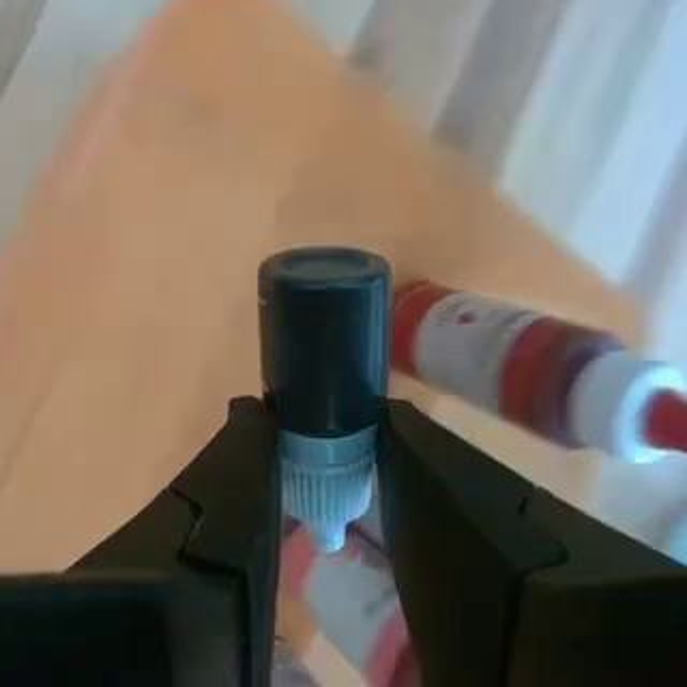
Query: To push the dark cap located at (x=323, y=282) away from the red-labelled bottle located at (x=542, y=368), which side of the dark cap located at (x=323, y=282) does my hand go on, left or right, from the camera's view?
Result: Right.
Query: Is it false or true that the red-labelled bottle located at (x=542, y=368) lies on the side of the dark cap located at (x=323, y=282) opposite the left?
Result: True.
